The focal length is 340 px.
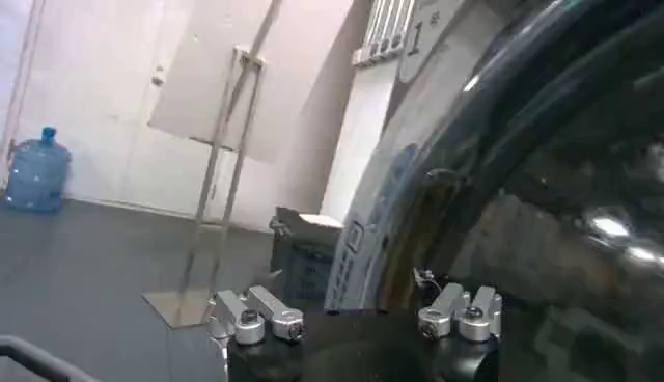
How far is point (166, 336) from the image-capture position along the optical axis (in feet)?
3.778

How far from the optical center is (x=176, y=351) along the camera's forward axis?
108.7 cm
